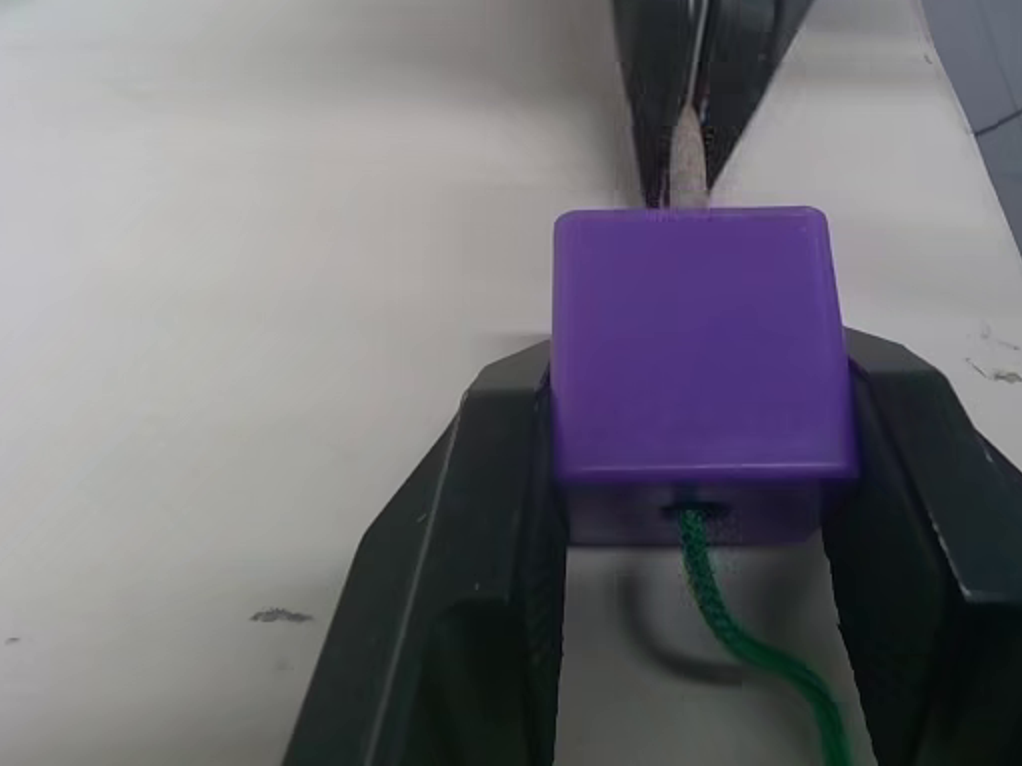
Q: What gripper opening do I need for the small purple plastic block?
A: 1.1 in
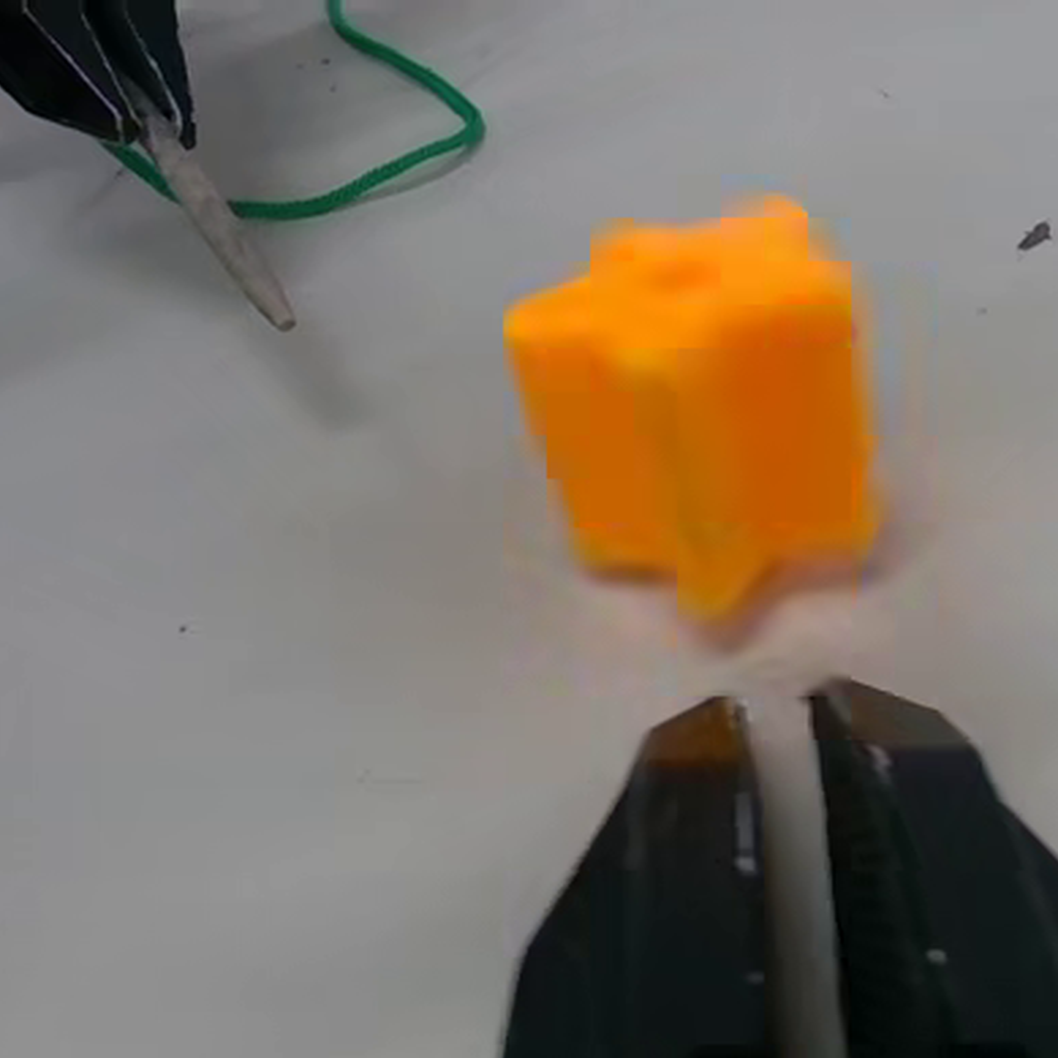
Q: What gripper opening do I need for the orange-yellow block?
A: 1.2 in
